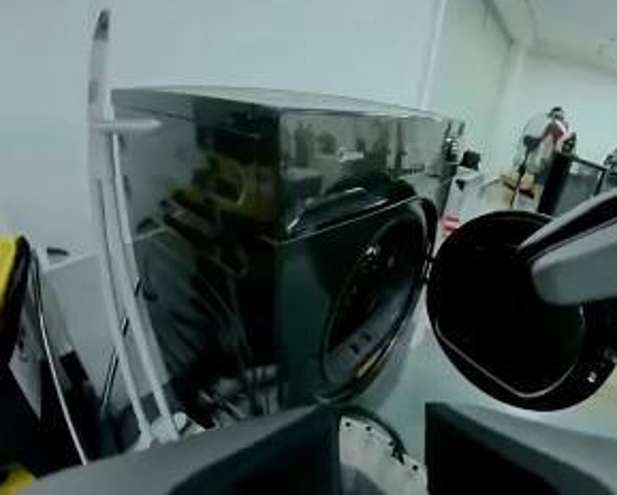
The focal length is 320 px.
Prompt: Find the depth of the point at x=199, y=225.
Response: ~44.0 cm

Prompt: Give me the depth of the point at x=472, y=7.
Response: ~233.4 cm

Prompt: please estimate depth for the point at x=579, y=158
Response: ~213.5 cm

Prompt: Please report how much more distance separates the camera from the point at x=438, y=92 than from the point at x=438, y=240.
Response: ~168.7 cm

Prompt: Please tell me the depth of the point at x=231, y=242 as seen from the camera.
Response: ~39.7 cm

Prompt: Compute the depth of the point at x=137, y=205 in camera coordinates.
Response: ~59.9 cm

